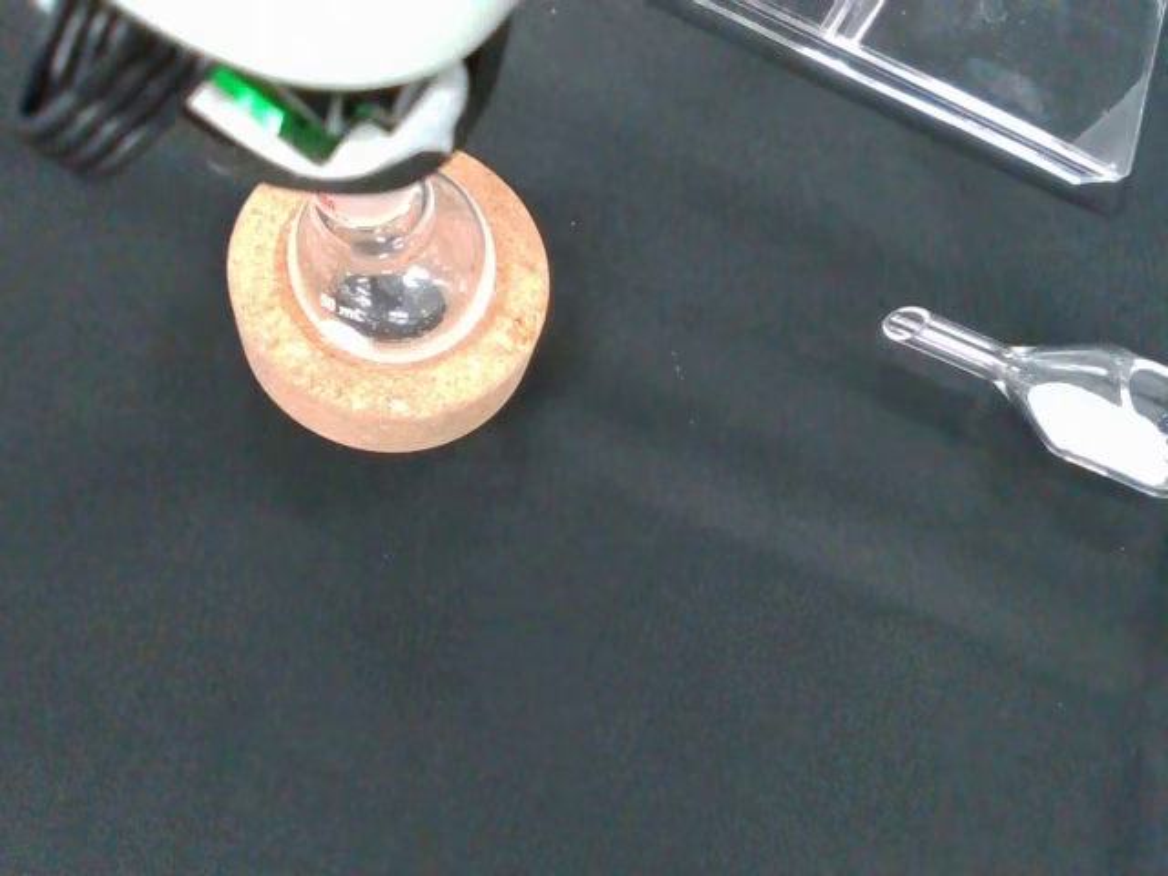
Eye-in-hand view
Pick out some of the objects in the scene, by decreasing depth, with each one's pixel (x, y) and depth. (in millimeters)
1. clear plastic tray: [1057, 88], 383 mm
2. white powder: [1090, 427], 334 mm
3. clear plastic scoop: [1103, 409], 334 mm
4. cork ring stand: [347, 400], 267 mm
5. glass flask: [402, 276], 263 mm

